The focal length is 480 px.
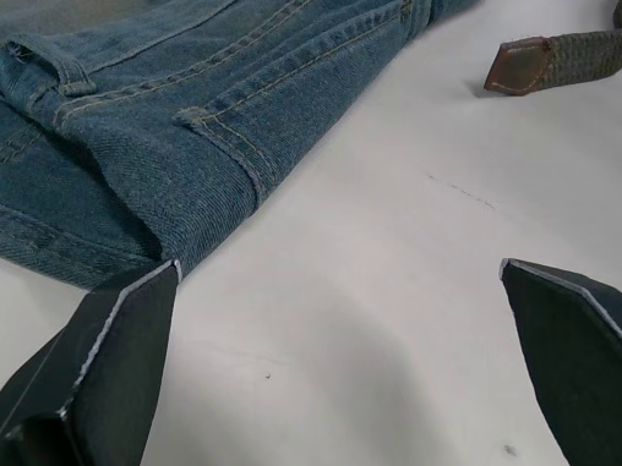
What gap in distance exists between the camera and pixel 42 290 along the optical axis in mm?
140

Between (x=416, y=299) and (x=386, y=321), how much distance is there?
1.4 centimetres

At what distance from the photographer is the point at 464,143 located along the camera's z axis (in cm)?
21.2

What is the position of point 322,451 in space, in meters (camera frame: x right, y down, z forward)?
(0.003, 0.055, 0.120)

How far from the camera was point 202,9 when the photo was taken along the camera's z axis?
246 millimetres

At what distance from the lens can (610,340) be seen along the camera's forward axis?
0.225 ft

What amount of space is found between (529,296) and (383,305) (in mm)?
63

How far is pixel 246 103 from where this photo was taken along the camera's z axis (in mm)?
185

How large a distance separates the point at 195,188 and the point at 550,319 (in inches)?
4.33

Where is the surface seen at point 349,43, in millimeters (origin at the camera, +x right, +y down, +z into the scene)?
(18, -88, 223)

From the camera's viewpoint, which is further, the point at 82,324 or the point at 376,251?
the point at 376,251

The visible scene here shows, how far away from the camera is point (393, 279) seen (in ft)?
0.517

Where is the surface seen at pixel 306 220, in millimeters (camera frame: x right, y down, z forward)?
(-2, -5, 169)

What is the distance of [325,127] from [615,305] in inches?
5.62

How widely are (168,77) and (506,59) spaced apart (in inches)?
6.41

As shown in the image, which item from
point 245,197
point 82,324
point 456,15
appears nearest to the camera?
point 82,324

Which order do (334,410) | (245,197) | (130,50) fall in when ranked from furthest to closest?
(130,50) → (245,197) → (334,410)

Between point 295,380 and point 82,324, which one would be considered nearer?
point 82,324

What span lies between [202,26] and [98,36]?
1.88 inches

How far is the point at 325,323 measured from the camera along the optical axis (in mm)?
145

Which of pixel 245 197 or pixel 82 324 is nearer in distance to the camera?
pixel 82 324

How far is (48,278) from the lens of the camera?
0.143 m

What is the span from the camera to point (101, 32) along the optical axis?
226 millimetres
